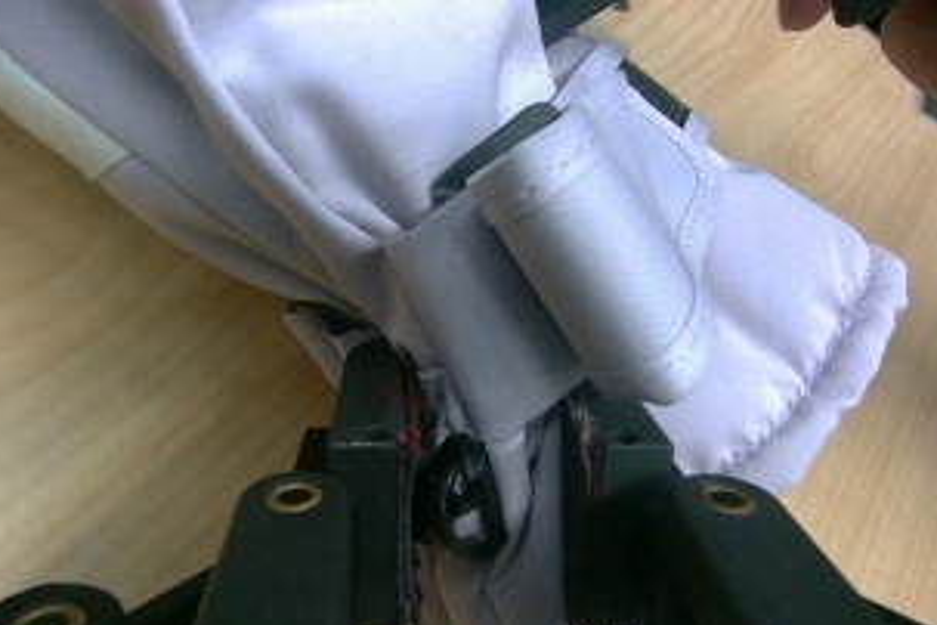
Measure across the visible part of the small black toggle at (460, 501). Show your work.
Actual size ≈ 1.6 cm
Endpoints: (460, 434), (460, 552)
Apparent size = 552 − 434 = 118 px
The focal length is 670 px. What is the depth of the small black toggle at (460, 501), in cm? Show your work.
Depth = focal length × actual size / apparent size = 670 × 1.6 / 118 = 9.1 cm
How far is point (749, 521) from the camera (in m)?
0.069
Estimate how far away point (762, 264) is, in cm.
11.0
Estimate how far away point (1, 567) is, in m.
0.126
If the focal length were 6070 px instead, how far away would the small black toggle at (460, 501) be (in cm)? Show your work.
Depth = focal length × actual size / apparent size = 6070 × 1.6 / 118 = 82.3 cm
